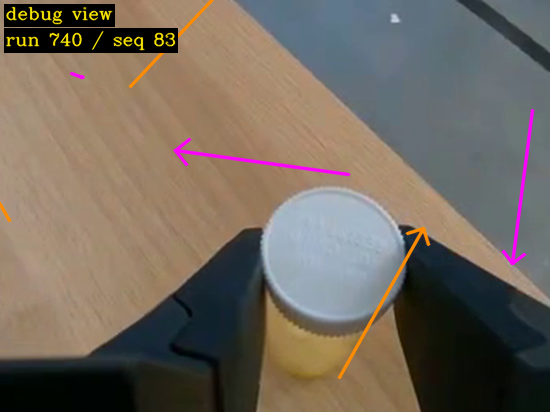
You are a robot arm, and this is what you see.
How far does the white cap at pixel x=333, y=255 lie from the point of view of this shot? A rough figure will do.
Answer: about 4 inches
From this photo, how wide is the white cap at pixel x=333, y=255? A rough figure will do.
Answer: about 1 inch
